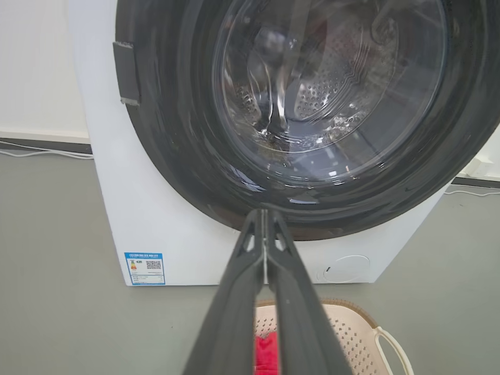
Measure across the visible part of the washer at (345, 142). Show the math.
Actual size ≈ 52.4 cm
Endpoints: (91, 142), (484, 142)
Size in pixels = 484 - 91 = 393 px
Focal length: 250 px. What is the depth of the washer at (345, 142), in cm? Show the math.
Distance = focal length * actual size / size in pixels = 250 * 52.4 / 393 = 33.3 cm
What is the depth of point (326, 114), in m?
0.37
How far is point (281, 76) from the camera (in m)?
0.33
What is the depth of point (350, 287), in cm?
54.9
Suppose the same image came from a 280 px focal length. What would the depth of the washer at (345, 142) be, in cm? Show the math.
Distance = focal length * actual size / size in pixels = 280 * 52.4 / 393 = 37.3 cm
